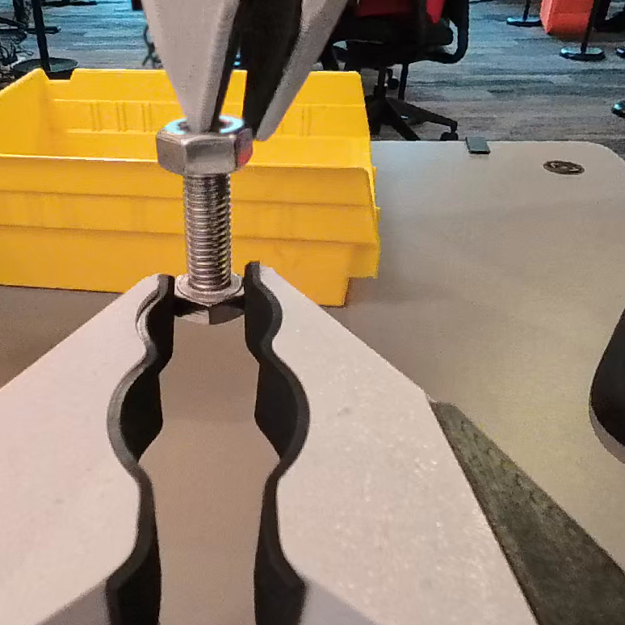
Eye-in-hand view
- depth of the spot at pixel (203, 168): 12.2 cm
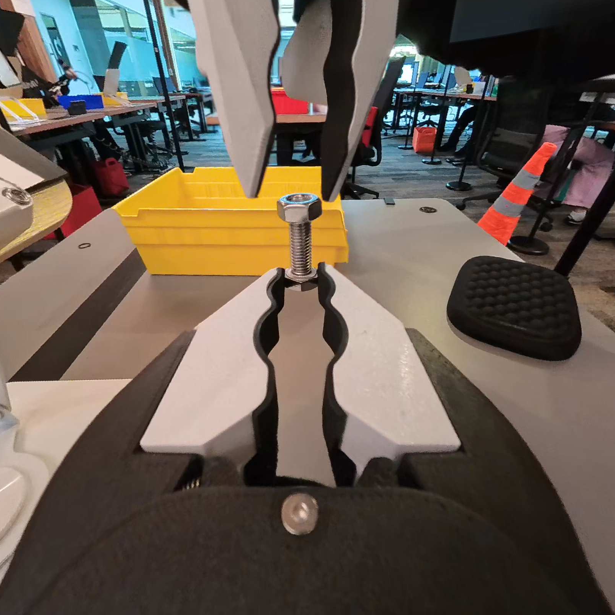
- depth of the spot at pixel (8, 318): 36.1 cm
